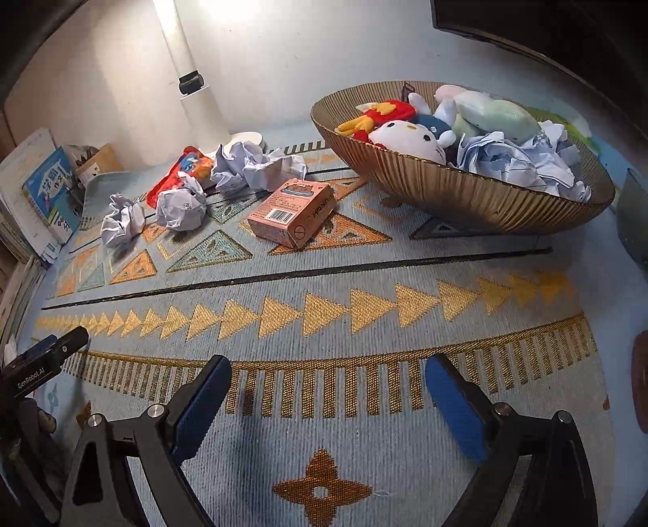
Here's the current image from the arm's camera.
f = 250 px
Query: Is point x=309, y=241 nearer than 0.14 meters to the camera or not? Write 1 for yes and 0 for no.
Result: 0
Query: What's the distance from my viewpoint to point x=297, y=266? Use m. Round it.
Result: It's roughly 0.17 meters from the lens.
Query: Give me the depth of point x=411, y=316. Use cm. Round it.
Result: 13 centimeters or so.
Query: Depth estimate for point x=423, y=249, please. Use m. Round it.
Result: Approximately 0.16 meters.
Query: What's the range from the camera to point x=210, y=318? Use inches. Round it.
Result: I'd estimate 6 inches.
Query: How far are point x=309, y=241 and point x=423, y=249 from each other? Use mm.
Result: That's roughly 80 millimeters.
